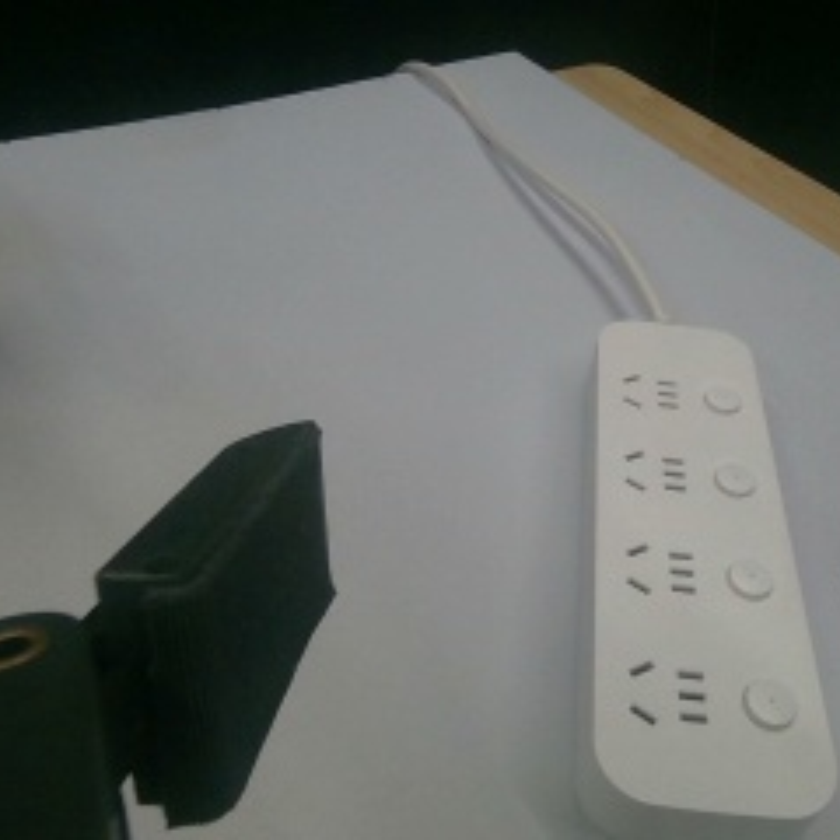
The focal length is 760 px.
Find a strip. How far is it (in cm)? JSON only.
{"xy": [701, 568], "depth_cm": 24.5}
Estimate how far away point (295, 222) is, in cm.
42.4
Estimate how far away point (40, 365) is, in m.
0.328
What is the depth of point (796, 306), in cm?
40.4
